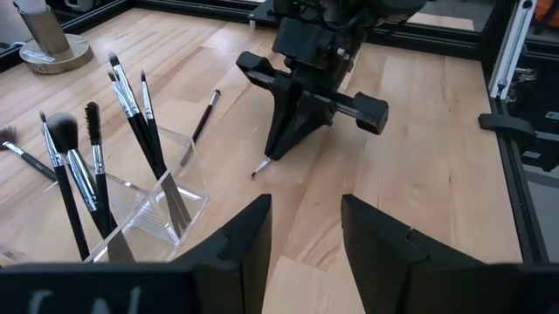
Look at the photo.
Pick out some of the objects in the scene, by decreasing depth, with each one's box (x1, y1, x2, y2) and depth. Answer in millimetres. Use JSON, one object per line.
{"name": "beige cylindrical stand", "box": [19, 8, 93, 74], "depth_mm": 445}
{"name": "clear acrylic organizer", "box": [0, 127, 209, 266], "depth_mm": 260}
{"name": "black mascara wand", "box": [85, 102, 116, 238], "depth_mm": 191}

